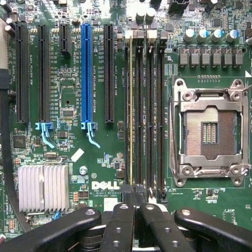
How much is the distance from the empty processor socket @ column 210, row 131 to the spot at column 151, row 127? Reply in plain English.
Somewhere around 5.6cm.

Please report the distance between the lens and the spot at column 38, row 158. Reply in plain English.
Estimated at 19.6cm.

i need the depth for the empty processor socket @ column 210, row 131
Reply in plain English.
I'd estimate 19.9cm.

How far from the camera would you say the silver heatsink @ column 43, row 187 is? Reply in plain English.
Maybe 18.9cm.

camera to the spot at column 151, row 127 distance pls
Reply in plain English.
Somewhere near 19.7cm.

